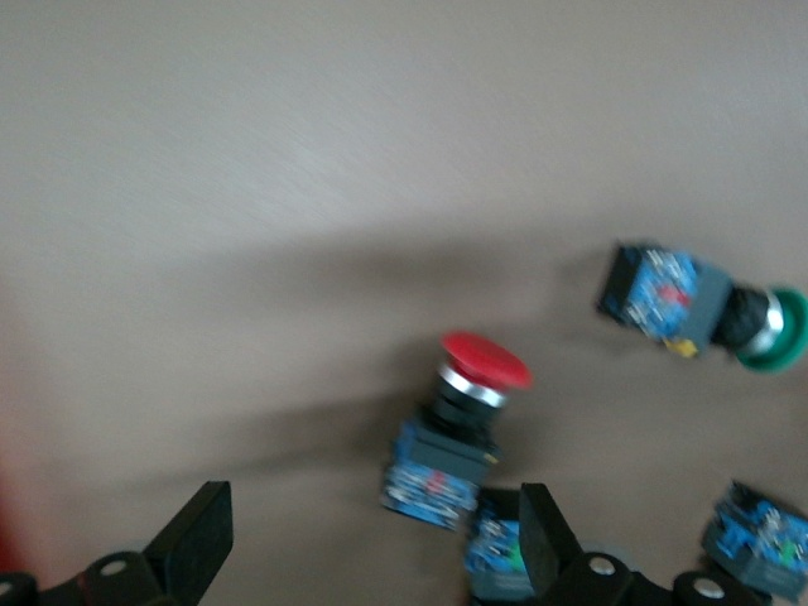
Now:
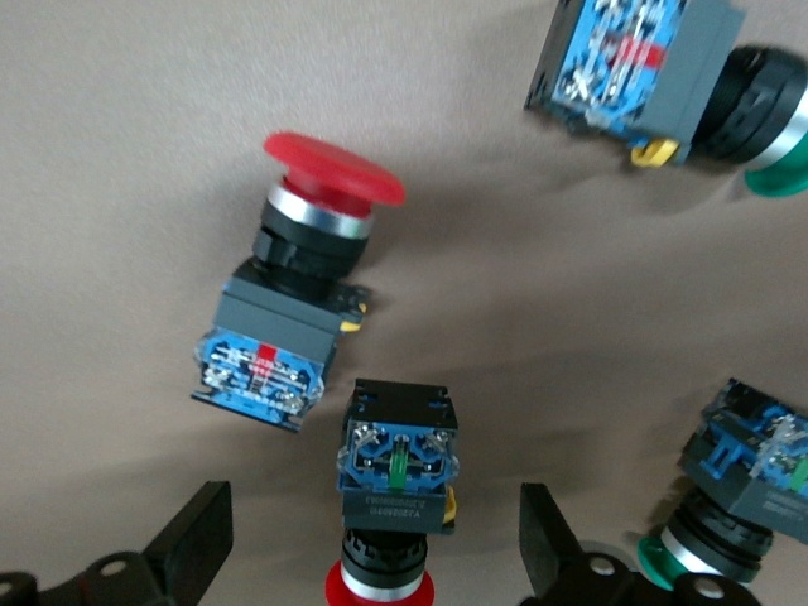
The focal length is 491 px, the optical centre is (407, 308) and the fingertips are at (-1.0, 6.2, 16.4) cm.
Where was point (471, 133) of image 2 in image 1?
[557, 322]
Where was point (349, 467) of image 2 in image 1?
[484, 554]
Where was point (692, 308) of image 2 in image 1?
[704, 434]
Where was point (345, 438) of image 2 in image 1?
[478, 532]
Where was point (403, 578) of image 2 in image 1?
out of view
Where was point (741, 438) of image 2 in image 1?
[744, 526]
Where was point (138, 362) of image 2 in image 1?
[333, 477]
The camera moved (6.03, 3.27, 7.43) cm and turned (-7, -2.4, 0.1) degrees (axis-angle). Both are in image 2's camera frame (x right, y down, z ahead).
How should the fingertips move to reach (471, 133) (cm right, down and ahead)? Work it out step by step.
In image 1: (557, 322)
Lens distortion: small
With the camera's turn undone = (557, 322) rotated by (7, 2.4, -0.1) degrees = (580, 261)
Parallax in y = 261 − 133 = 128 px
Pixels from centre = 261 − 308 = -47 px
Depth = (focal length × move down − pixels from centre × move ahead) / parallax = (491 × 3.27 − (-47) × 7.43) / 128 = (1605.57 − (-349.21)) / 128 = 1954.78 / 128 = 15.3 cm
Right of the camera = (x − centre x) × depth / focal length = (471 − 407) × 15.3 / 491 = 2.0 cm
Down from the camera = (y − centre y) × depth / focal length = (133 − 308) × 15.3 / 491 = -5.5 cm
Offset = (right, down, depth) − fingertips = (2.0, -5.5, 15.3) − (-1.0, 6.2, 16.4) = (3.0, -11.7, -1.1) cm
Between the fingers? no
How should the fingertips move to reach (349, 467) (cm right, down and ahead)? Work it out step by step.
In image 1: (484, 554)
Lens distortion: small
With the camera's turn undone = (484, 554) rotated by (7, 2.4, -0.1) degrees = (501, 484)
Parallax in x = 501 − 349 = 152 px
Pixels from centre = 501 − 407 = 94 px
Depth = (focal length × move right − pixels from centre × move ahead) / parallax = (491 × 6.03 − 94 × 7.43) / 152 = (2960.73 − 698.42) / 152 = 2262.31 / 152 = 14.9 cm
Right of the camera = (x − centre x) × depth / focal length = (349 − 407) × 14.9 / 491 = -1.8 cm
Down from the camera = (y − centre y) × depth / focal length = (467 − 308) × 14.9 / 491 = 4.8 cm
Offset = (right, down, depth) − fingertips = (-1.8, 4.8, 14.9) − (-1.0, 6.2, 16.4) = (-0.8, -1.4, -1.5) cm
Between the fingers? maybe
